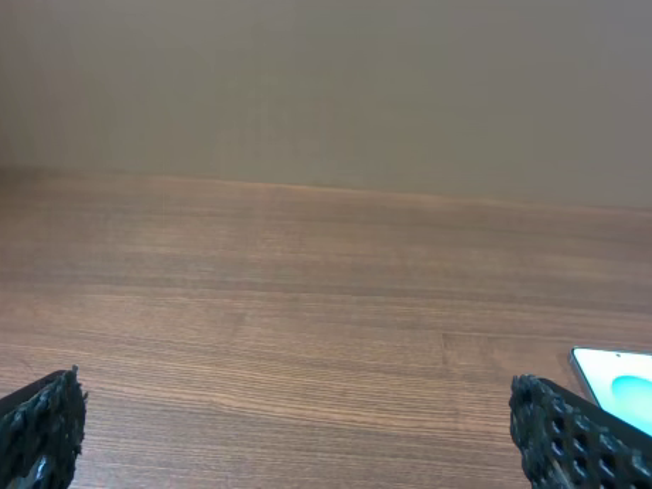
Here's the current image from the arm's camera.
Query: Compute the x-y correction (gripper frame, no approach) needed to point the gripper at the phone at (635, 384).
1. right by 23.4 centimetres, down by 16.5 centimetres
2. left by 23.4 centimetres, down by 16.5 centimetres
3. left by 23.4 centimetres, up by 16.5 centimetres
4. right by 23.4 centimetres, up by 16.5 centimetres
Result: 1. right by 23.4 centimetres, down by 16.5 centimetres
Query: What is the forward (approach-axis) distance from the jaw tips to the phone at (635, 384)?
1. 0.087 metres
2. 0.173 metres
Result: 2. 0.173 metres
